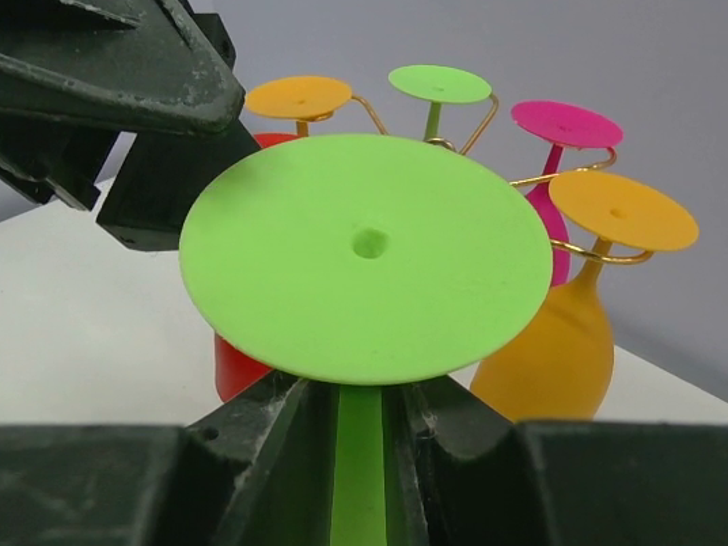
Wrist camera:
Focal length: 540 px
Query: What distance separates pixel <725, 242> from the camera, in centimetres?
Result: 58.0cm.
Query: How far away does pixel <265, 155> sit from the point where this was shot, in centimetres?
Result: 12.6cm.
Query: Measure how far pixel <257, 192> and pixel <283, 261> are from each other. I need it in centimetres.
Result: 2.2cm.
